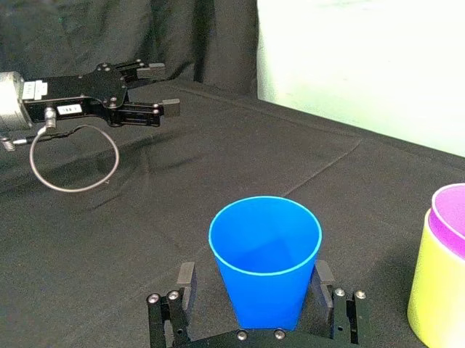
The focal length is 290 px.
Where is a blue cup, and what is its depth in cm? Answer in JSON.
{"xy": [264, 237], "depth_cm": 20.1}
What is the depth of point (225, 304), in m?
0.215
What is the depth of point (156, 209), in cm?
31.9
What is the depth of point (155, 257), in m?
0.260
